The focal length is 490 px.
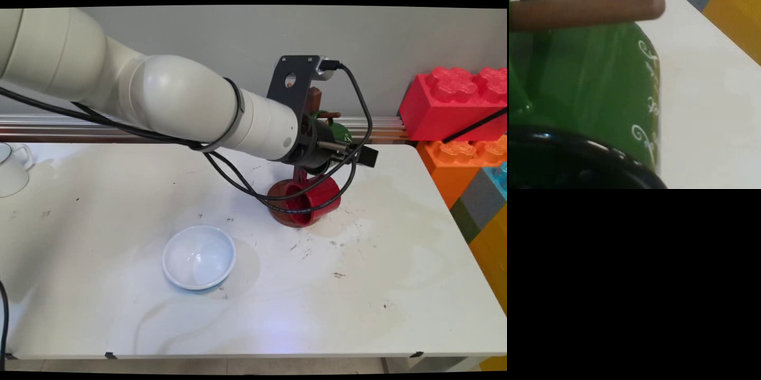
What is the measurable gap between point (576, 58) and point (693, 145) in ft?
1.096

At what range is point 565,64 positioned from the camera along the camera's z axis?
0.547ft

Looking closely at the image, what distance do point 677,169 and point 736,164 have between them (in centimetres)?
6.5

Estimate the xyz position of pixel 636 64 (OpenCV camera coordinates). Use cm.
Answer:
(0.1, -1.1, 18.4)

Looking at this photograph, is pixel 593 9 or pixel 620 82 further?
pixel 620 82

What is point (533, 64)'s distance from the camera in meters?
0.166

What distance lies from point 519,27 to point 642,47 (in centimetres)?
6.0

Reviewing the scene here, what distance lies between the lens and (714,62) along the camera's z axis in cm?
55.5

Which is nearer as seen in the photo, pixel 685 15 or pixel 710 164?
pixel 710 164

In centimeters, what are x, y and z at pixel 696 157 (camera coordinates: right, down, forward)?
(5.9, 6.0, 48.2)

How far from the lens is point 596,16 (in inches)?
5.47

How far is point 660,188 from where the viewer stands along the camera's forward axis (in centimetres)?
15.6

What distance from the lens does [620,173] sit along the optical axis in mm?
147

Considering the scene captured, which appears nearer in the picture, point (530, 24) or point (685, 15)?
point (530, 24)

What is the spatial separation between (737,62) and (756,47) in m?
0.397

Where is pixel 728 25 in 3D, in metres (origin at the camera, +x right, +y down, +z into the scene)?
(0.182, -0.134, 0.957)

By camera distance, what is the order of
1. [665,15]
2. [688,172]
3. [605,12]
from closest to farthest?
1. [605,12]
2. [688,172]
3. [665,15]

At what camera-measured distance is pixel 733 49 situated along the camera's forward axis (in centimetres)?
57.5

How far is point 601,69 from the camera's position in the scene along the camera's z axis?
17.0 centimetres

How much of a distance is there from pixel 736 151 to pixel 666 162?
80 mm

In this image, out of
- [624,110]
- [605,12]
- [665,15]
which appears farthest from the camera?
[665,15]

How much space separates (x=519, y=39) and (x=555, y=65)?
0.061 ft

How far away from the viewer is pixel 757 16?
90.3cm
